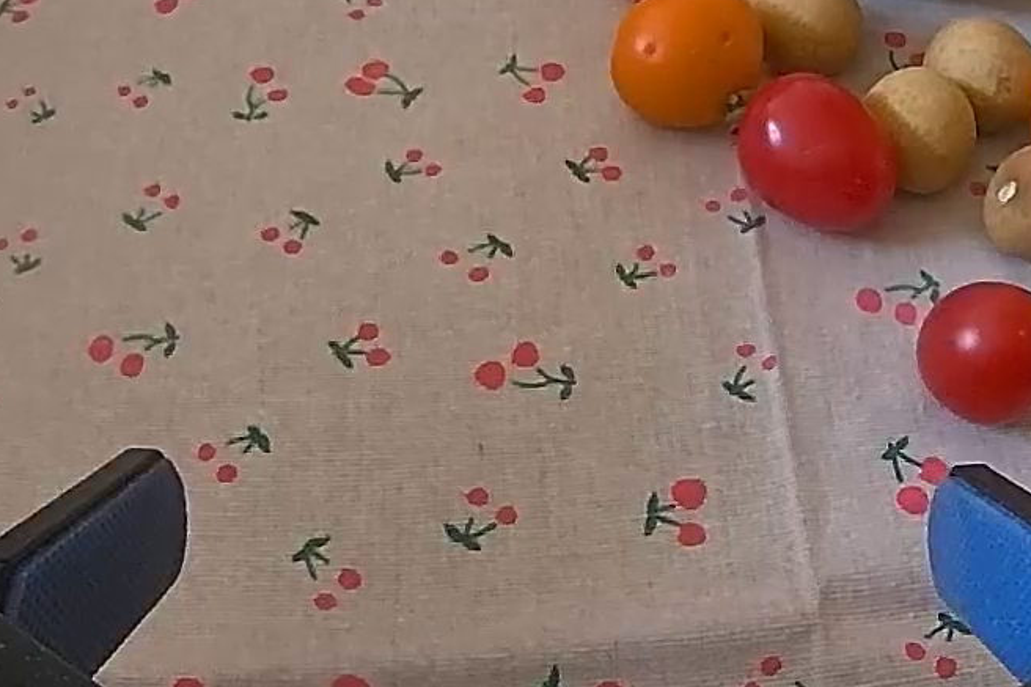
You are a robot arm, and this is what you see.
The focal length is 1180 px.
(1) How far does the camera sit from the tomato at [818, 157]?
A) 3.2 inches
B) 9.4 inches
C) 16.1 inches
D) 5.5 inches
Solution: B
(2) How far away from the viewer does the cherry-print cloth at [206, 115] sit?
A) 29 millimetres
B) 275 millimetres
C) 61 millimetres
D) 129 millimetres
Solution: B
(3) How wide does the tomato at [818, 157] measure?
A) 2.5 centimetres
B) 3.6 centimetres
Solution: B
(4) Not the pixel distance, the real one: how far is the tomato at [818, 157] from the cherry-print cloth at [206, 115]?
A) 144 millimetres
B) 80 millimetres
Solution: A
